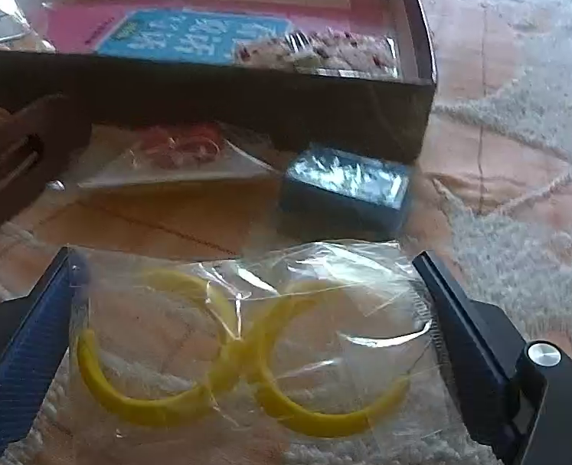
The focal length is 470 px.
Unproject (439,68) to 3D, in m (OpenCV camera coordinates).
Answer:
(0.100, -0.101, 0.277)

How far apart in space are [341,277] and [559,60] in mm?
310

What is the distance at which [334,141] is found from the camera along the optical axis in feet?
0.658

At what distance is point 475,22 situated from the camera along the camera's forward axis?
13.42 inches

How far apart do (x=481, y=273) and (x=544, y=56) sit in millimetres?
245

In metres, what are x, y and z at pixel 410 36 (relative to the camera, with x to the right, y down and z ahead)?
(0.076, -0.113, 0.255)

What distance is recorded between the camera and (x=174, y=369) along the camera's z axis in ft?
0.419

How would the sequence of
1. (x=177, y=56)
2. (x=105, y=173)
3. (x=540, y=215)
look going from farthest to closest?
(x=177, y=56)
(x=540, y=215)
(x=105, y=173)

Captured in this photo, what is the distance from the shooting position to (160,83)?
7.49 inches

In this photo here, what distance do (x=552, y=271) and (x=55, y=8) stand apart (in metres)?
0.393

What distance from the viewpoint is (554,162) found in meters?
0.211

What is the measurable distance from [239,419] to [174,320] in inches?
1.46

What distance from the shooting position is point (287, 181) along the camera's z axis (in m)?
0.157

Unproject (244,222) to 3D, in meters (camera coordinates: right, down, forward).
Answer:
(-0.015, -0.004, 0.171)

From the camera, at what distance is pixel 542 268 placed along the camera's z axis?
0.518 ft

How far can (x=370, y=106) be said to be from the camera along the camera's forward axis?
18.5 centimetres

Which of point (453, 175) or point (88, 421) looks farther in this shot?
point (453, 175)

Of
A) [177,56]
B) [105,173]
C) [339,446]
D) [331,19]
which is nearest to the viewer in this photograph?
[339,446]

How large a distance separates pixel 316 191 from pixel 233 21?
20.1cm

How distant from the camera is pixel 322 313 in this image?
0.318 ft

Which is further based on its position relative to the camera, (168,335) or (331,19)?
(331,19)

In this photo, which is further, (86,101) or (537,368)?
(86,101)

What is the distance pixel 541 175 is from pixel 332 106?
4.32 inches
